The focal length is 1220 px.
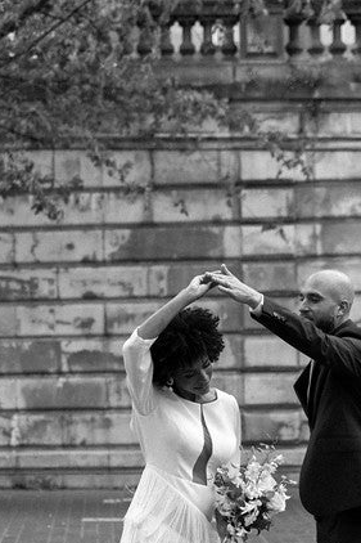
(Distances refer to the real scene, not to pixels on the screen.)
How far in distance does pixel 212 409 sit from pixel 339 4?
10.0 metres

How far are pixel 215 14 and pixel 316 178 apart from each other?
7.76 ft

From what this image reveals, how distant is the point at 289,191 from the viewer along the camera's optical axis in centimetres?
1518

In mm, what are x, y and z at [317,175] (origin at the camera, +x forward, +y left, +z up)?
(15266, -1710, 1187)

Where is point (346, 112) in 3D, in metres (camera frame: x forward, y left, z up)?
(15.33, -2.06, 1.97)

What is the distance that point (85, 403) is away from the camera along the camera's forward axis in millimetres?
14985

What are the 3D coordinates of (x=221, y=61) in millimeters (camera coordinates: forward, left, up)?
(15427, -514, 2615)

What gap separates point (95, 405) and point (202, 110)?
3.98 meters

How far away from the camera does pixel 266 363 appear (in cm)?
1502

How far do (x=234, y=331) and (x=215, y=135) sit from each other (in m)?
2.41

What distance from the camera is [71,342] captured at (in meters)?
15.1

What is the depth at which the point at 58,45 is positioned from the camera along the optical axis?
12.5 m

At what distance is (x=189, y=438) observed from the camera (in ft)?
15.6

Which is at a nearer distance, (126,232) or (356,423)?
(356,423)

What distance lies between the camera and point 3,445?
49.2ft

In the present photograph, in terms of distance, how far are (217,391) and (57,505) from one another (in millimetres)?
8939

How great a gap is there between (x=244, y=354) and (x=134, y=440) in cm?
173

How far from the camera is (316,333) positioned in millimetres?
4769

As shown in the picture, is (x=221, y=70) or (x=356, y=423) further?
(x=221, y=70)

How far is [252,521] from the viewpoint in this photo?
4735 mm

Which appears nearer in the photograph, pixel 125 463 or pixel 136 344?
pixel 136 344
